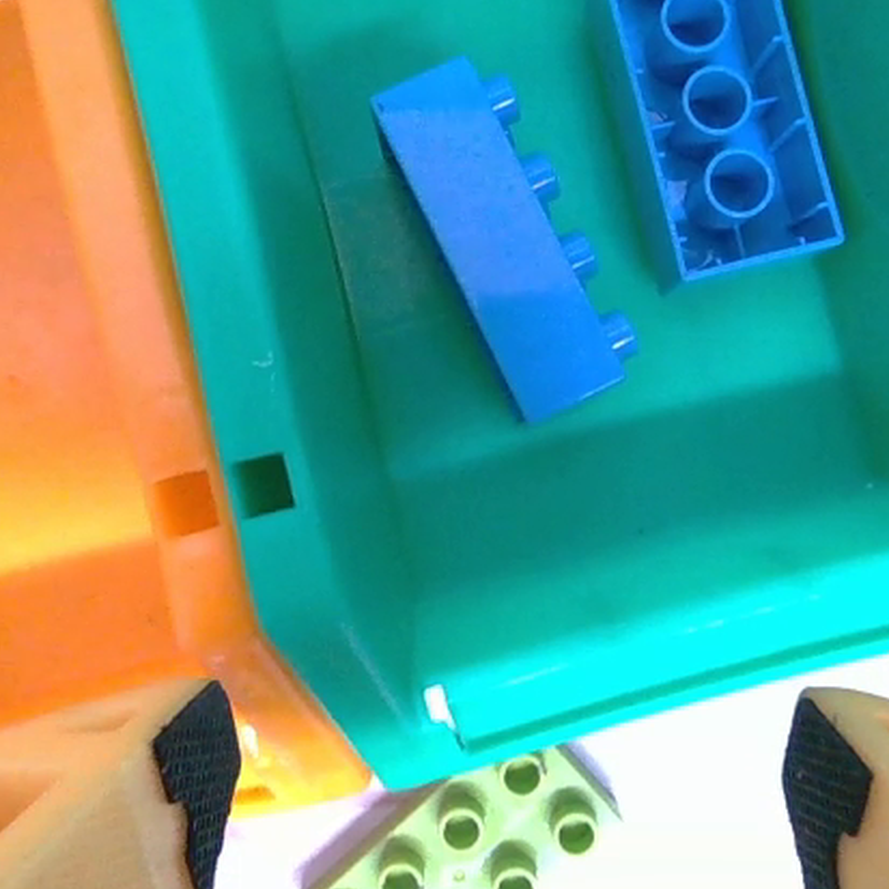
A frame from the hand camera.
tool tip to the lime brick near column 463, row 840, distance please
0.091 m
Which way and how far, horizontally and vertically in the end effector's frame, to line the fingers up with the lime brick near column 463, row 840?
left by 0.009 m; down by 0.078 m
